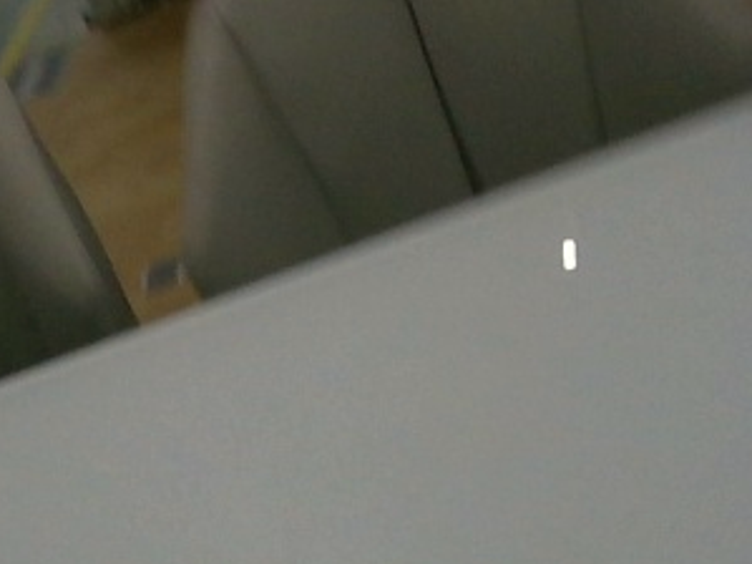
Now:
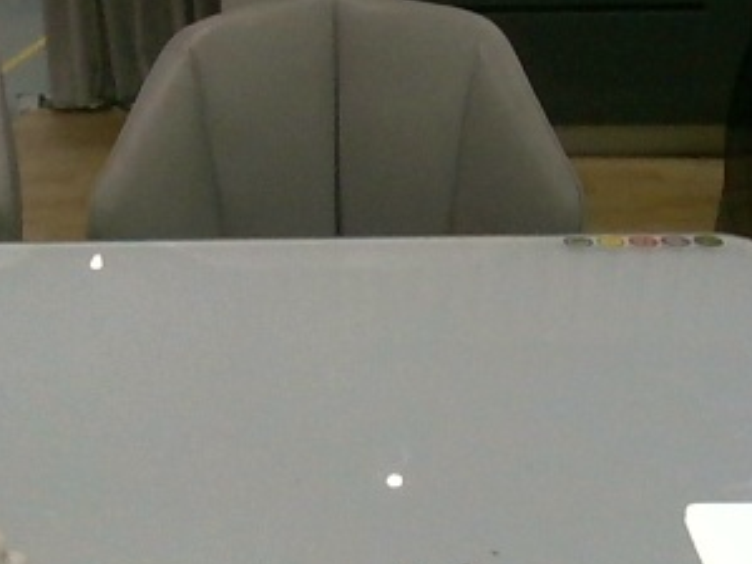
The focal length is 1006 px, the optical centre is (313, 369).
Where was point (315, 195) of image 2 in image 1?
[424, 126]
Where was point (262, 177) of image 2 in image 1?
[358, 133]
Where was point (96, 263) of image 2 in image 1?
[214, 328]
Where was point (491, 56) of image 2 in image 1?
out of view
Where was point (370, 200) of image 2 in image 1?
[493, 113]
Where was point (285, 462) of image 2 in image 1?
out of view
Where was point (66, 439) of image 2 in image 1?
out of view
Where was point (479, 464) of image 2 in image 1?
out of view
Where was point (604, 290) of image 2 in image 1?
out of view
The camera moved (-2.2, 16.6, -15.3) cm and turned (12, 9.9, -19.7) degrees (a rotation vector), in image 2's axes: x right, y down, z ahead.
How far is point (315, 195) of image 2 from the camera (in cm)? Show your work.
Match in image 1: (424, 126)
Lens distortion: small
Without the rotation = (424, 126) rotated by (-12, -9.9, 19.7) degrees = (289, 359)
Parallax in y = 359 - 195 = 164 px
Pixels from centre = 359 - 369 = -10 px
Depth = (focal length * move down - pixels from centre * move ahead) / parallax = (1006 * 16.6 - (-10) * (-15.3)) / 164 = (16699.6 - 153) / 164 = 16546.6 / 164 = 100.9 cm
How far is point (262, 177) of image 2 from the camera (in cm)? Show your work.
Match in image 1: (358, 133)
Lens distortion: small
Without the rotation = (358, 133) rotated by (-12, -9.9, 19.7) degrees = (227, 343)
Parallax in y = 343 - 177 = 166 px
Pixels from centre = 343 - 369 = -26 px
Depth = (focal length * move down - pixels from centre * move ahead) / parallax = (1006 * 16.6 - (-26) * (-15.3)) / 166 = (16699.6 - 397.8) / 166 = 16301.8 / 166 = 98.2 cm
